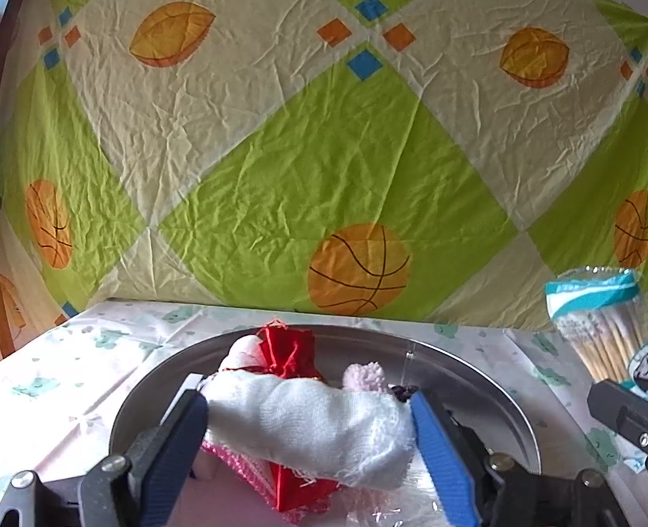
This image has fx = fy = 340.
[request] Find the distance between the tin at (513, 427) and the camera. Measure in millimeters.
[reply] Looks like 186 millimetres.
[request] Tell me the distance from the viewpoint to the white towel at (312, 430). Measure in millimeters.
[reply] It's roughly 104 millimetres from the lens.
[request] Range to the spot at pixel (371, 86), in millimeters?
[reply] The spot at pixel (371, 86) sits about 418 millimetres away.
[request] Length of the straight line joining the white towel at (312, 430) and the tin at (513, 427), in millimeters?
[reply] 165 millimetres or so.
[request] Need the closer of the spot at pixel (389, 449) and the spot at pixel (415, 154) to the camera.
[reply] The spot at pixel (389, 449).
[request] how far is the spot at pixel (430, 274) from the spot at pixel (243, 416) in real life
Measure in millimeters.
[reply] It's about 425 millimetres.
